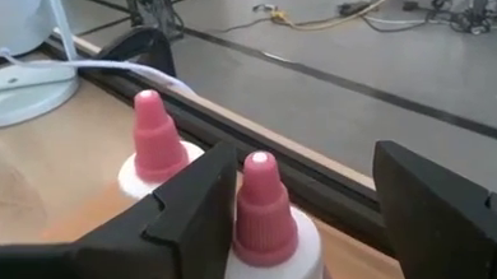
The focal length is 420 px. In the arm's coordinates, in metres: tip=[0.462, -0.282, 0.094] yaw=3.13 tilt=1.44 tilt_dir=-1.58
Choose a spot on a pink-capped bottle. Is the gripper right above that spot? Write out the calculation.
Pink-capped bottle: at (268, 235)
Where the gripper would land: below the picture
Error right in the picture ≈ -0.011 m
Error up in the picture ≈ -0.021 m (as if seen from straight overhead; perspective puts the point's pixel above the landing spot)
Picture right, in the arm's axes = (cos(yaw), sin(yaw)) = (cos(3.13), sin(3.13)) = (-1.000, 0.012)
Picture up, in the arm's axes = (-sin(yaw), cos(yaw)) = (-0.012, -1.000)
Move = error right × picture right + error up × picture up = -0.011 × (-1.000, 0.012) + (-0.021) × (-0.012, -1.000) = (0.011, 0.021) m
Goal = tip + move = (0.462, -0.282) + (0.011, 0.021) = (0.473, -0.261) m
Length of the move = √(0.011² + 0.021²) = 0.024 m
Lined up (within 0.02 m)? 0.024 ≥ 0.02, so no
